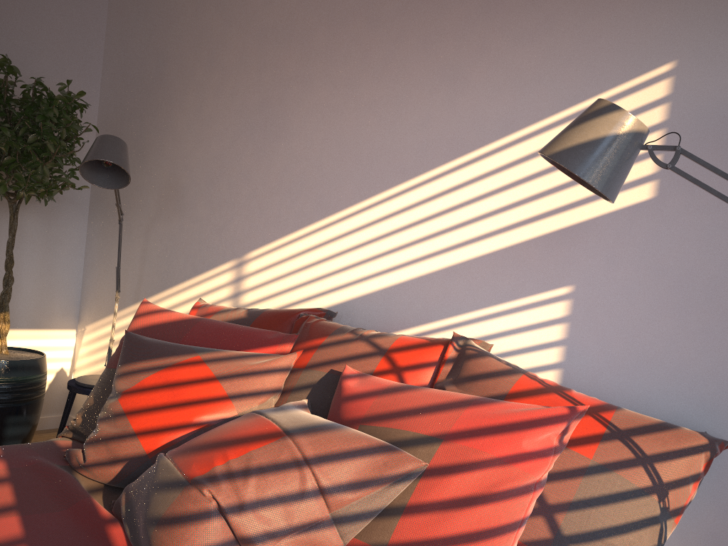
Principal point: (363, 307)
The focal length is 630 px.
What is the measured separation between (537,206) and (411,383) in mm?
681

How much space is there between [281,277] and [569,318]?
1.29 m

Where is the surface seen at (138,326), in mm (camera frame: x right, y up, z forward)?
(-838, -71, 2344)

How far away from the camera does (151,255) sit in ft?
11.1

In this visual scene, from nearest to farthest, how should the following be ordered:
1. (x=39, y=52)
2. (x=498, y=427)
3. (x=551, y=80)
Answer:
1. (x=498, y=427)
2. (x=551, y=80)
3. (x=39, y=52)

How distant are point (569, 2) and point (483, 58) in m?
0.31

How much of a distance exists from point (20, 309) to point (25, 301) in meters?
0.05

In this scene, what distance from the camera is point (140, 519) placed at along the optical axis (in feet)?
4.55

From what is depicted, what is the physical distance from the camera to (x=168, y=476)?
139cm

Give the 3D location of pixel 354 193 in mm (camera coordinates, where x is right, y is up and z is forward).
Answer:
(-38, 450, 2469)

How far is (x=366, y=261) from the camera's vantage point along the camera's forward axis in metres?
2.42

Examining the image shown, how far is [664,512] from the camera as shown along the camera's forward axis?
1.46 m

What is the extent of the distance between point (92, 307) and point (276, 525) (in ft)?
9.59

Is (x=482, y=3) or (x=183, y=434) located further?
(x=482, y=3)

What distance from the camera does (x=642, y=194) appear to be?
177 centimetres

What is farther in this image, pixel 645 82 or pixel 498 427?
pixel 645 82

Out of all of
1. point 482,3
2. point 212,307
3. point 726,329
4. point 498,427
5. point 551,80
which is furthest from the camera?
point 212,307

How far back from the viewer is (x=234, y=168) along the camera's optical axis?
2.96 metres

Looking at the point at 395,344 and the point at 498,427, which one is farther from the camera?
the point at 395,344

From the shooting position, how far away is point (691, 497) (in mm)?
1518

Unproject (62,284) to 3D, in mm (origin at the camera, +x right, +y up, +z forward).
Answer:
(-1818, 143, 3800)

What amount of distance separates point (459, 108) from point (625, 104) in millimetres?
564

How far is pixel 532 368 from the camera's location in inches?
77.4
